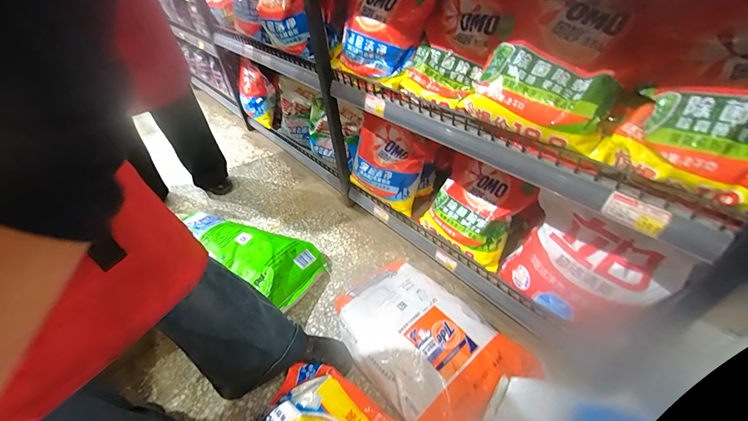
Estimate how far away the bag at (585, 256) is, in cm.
68.4
